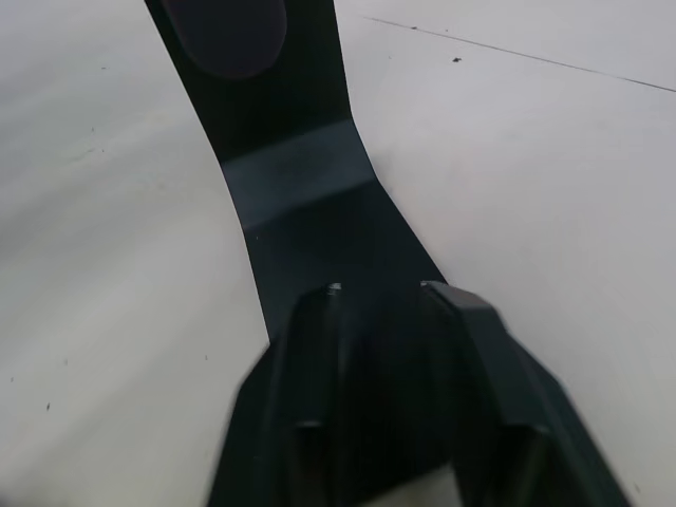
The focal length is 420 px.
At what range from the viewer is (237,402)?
0.214ft

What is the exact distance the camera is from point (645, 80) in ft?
0.56

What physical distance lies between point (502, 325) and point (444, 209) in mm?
75

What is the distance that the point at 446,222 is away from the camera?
0.14 metres

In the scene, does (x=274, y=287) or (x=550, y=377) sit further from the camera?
(x=274, y=287)

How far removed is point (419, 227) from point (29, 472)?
0.13m

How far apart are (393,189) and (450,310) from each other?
0.08 m

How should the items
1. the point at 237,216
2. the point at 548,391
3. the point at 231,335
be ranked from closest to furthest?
the point at 548,391 → the point at 231,335 → the point at 237,216

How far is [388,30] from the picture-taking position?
9.27 inches

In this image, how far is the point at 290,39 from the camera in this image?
0.11 metres

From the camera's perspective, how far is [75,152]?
0.20 metres

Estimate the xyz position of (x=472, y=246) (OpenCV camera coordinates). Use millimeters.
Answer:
(42, -1, 129)

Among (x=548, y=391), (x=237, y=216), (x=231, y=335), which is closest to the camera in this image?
(x=548, y=391)

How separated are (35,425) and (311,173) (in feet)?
0.36

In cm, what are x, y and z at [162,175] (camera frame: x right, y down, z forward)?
(-7.5, -3.2, 17.6)

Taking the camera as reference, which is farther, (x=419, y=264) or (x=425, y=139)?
(x=425, y=139)

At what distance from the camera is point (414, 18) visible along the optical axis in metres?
0.24

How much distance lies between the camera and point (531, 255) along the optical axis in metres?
0.12

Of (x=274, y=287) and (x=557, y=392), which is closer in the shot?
(x=557, y=392)

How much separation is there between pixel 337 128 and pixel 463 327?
9.6cm

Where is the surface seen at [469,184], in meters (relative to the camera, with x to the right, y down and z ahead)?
(0.046, -0.024, 0.147)

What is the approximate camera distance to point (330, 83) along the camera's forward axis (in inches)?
5.19

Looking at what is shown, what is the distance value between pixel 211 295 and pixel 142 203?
0.205 ft
